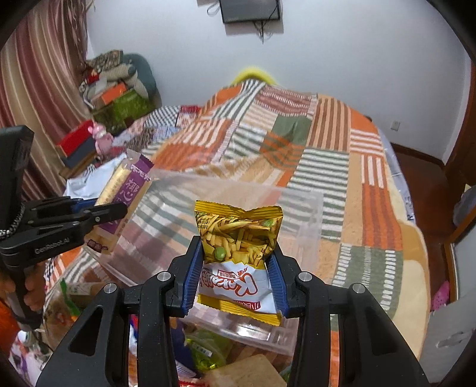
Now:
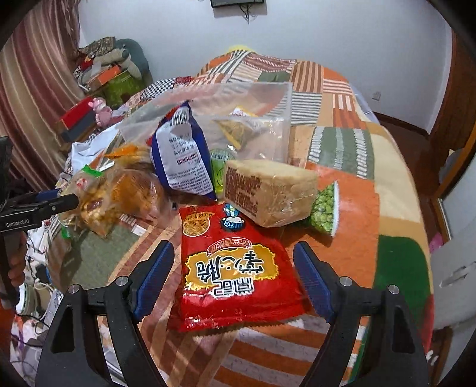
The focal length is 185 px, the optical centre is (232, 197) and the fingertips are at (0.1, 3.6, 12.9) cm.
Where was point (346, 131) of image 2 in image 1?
[377, 253]
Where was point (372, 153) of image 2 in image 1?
[399, 288]
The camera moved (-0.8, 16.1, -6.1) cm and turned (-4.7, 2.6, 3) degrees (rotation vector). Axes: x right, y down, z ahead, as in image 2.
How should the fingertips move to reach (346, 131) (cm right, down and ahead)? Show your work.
Same point in image 1: (377, 253)
Lens distortion: too large to triangulate
Estimated depth ≈ 24.9 cm
Right of the camera ≈ 18.9 cm
Down from the camera ≈ -11.0 cm
From the fingertips = (right, down, depth) - fingertips = (18.9, -11.0, 24.9) - (0.1, 3.6, 12.9) = (18.8, -14.6, 12.0) cm
Is that point where the fingertips would close? no
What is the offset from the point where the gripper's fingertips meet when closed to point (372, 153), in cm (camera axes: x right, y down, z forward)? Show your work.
Same point in image 1: (399, 288)
Lens distortion: too large to triangulate
Estimated depth ≈ 20.6 cm
Right of the camera ≈ 20.3 cm
Down from the camera ≈ -6.4 cm
From the fingertips = (right, down, depth) - fingertips = (20.3, -6.4, 20.6) - (0.1, 3.6, 12.9) = (20.2, -10.0, 7.7) cm
Is that point where the fingertips would close? no
